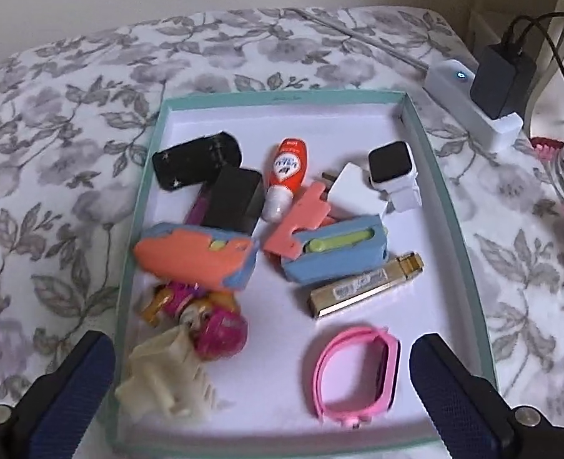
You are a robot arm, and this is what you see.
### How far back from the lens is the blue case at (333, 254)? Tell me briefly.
Close to 9.4 in.

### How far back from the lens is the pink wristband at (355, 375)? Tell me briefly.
Close to 9.0 in.

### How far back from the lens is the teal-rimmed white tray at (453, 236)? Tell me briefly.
Close to 10.3 in.

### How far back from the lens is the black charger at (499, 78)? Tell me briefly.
Close to 11.4 in.

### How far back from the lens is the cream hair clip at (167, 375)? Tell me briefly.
Close to 7.6 in.

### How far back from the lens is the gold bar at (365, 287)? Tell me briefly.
Close to 9.4 in.

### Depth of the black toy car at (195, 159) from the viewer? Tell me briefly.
Estimated at 11.4 in.

